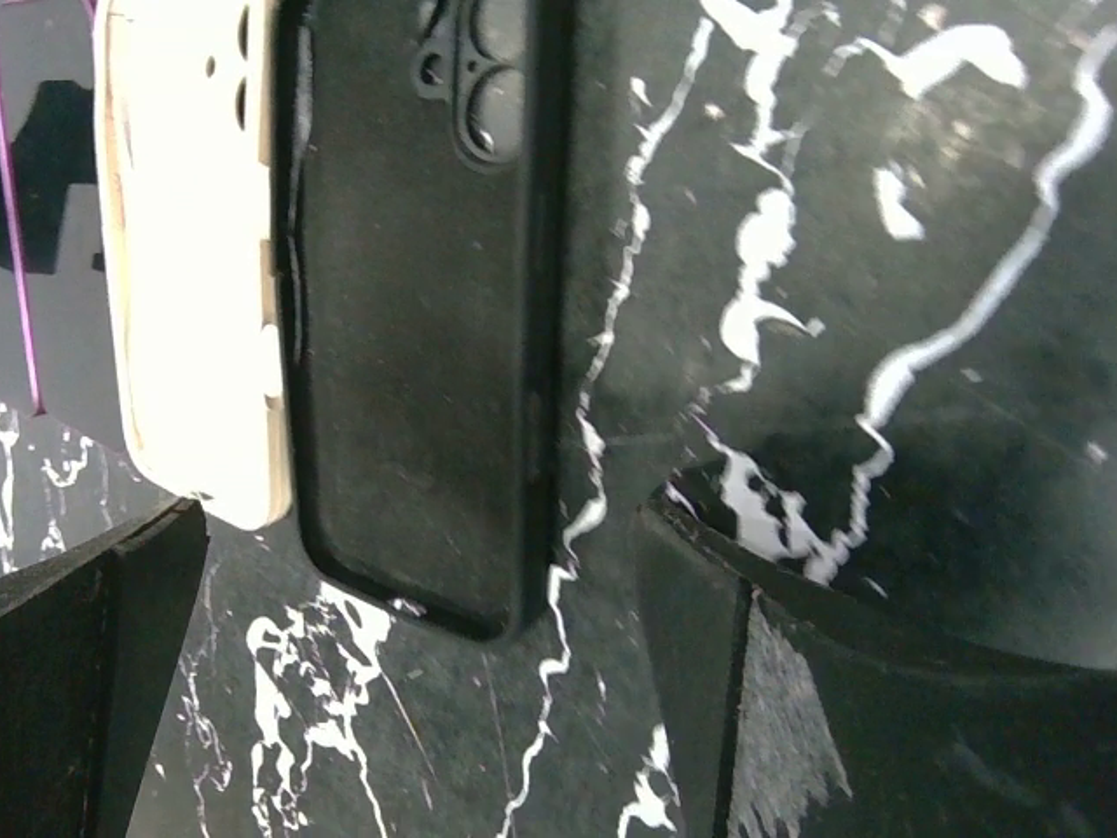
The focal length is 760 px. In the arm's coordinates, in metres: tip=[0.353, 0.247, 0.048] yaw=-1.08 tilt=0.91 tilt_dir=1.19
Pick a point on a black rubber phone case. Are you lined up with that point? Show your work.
Black rubber phone case: pixel (423, 149)
Going straight down, the gripper lands at: (504, 480)
Offset right in the image: about -0.022 m
Offset up in the image: about 0.074 m
Image right, in the arm's axes = (cos(yaw), sin(yaw)) = (cos(-1.08), sin(-1.08)) = (0.471, -0.882)
Image up, in the arm's axes = (-sin(yaw), cos(yaw)) = (0.882, 0.471)
Move = offset right * image right + offset up * image up = -0.022 * (0.471, -0.882) + 0.074 * (0.882, 0.471) = (0.055, 0.054) m
Goal = tip + move = (0.353, 0.247) + (0.055, 0.054) = (0.408, 0.301) m
Length of the move = sqrt(0.055^2 + 0.054^2) = 0.077 m
Lined up (within 0.02 m)? 0.077 >= 0.02, so no
